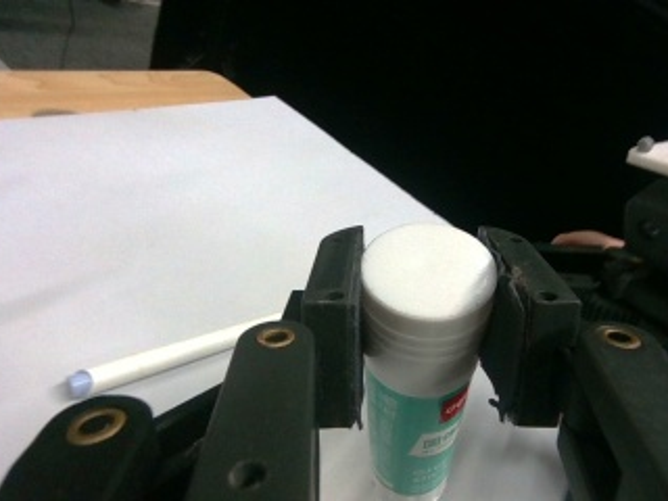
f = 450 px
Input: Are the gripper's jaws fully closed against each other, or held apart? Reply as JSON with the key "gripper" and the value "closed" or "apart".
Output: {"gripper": "apart"}
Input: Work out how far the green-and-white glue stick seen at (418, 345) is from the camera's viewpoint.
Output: roughly 3.4 inches
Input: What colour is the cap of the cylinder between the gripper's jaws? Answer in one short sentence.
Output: The cap is white.
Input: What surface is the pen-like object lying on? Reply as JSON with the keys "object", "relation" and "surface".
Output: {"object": "pen-like object", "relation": "on", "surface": "white tabletop or sheet"}
